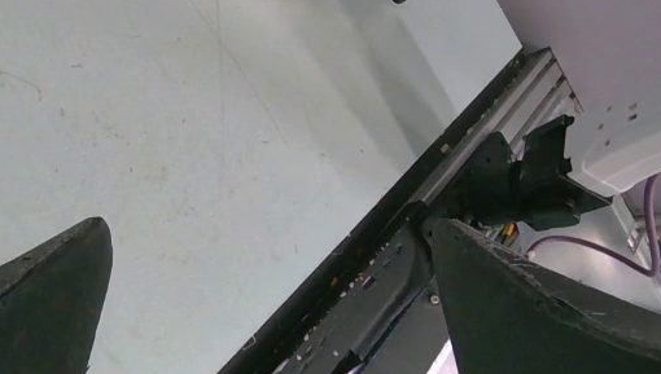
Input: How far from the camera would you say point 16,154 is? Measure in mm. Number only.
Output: 348
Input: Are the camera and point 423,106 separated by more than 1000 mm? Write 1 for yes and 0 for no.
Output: 0
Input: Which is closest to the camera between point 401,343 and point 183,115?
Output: point 183,115
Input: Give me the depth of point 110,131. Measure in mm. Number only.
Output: 392
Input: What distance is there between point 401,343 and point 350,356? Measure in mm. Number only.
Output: 61
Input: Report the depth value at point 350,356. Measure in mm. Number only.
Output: 491
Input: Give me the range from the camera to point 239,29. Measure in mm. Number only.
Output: 481
